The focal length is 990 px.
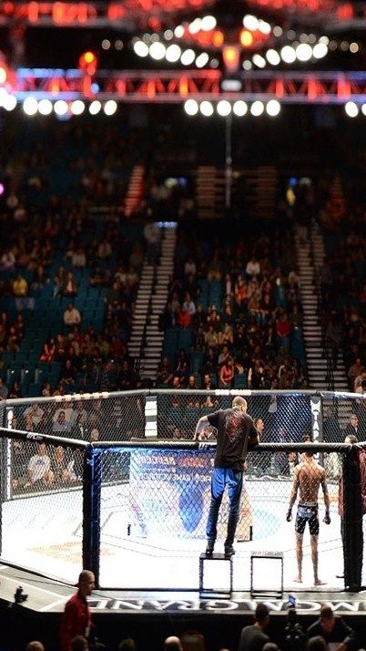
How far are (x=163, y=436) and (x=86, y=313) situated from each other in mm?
9860

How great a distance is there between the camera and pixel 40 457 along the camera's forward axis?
11.7 m

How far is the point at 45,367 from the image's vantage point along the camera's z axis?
819 inches

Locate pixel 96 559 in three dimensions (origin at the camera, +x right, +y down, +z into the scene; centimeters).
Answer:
(-83, 224, 945)

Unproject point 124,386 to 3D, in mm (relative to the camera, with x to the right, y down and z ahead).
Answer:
(-1192, 1232, 20075)

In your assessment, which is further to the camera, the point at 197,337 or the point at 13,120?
the point at 13,120

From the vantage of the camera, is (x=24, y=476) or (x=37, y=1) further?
(x=37, y=1)

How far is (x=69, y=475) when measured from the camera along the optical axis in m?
11.5

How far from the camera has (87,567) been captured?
9379 mm

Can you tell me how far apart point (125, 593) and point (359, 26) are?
53.2ft

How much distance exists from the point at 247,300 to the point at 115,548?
41.7 feet

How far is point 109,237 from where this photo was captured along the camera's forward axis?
88.4 feet

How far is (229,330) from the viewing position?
21.6 metres

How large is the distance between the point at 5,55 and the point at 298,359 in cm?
1248

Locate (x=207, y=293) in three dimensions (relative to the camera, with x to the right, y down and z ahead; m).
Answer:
(0.60, -0.80, 24.43)

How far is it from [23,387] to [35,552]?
384 inches

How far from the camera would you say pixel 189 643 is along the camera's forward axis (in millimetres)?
8301

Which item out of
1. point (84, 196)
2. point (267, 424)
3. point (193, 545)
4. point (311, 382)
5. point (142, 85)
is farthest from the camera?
point (84, 196)

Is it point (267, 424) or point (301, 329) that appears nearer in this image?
point (267, 424)

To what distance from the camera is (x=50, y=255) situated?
1024 inches

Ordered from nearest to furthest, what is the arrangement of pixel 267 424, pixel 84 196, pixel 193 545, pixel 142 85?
pixel 193 545 < pixel 267 424 < pixel 142 85 < pixel 84 196

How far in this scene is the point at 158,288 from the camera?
25650 mm

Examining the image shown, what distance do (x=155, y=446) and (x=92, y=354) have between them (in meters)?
12.2
